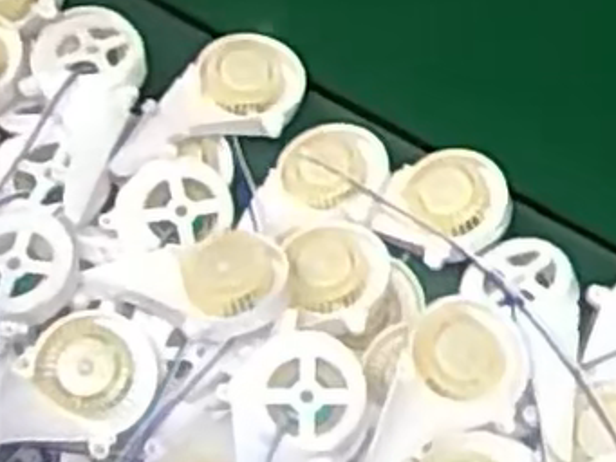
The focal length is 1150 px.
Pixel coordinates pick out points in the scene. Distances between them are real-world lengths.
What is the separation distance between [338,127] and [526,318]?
0.114m

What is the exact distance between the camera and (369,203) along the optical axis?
454 millimetres

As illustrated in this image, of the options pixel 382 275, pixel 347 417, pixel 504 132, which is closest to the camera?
pixel 347 417

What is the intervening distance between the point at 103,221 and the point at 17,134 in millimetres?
53

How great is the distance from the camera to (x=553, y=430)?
1.321 ft

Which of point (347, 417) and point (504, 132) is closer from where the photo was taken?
point (347, 417)

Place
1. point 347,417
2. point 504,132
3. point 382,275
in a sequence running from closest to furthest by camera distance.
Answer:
point 347,417
point 382,275
point 504,132

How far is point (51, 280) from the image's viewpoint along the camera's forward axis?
40.7cm

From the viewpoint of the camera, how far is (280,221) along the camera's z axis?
45.4cm

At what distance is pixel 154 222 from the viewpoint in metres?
0.440

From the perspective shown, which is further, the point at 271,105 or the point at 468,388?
the point at 271,105

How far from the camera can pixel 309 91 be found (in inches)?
19.43

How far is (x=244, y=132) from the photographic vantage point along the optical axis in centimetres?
47.0

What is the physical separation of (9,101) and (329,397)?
0.185 m

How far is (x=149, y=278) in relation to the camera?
421 millimetres

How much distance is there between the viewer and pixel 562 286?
0.430m

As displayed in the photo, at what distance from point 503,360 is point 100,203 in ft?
0.538

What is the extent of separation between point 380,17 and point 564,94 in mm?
92

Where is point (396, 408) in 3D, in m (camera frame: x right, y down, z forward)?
(0.030, 0.061, 0.394)

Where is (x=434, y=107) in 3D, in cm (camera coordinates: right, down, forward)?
(5.9, -5.7, 53.4)

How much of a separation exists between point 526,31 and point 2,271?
26.3 cm

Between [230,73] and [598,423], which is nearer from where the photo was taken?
[598,423]

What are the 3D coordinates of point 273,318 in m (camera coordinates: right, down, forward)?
(-0.012, 0.031, 0.408)
